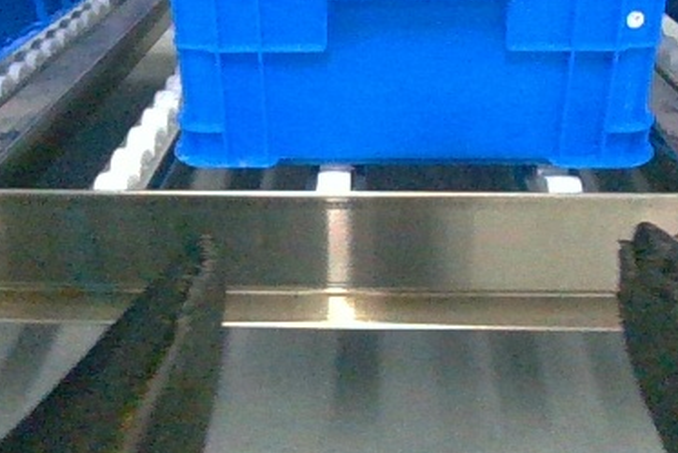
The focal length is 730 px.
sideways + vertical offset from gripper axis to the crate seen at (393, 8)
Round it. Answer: 1 centimetre right, 9 centimetres down
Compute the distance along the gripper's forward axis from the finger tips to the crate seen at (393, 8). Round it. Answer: approx. 33 centimetres
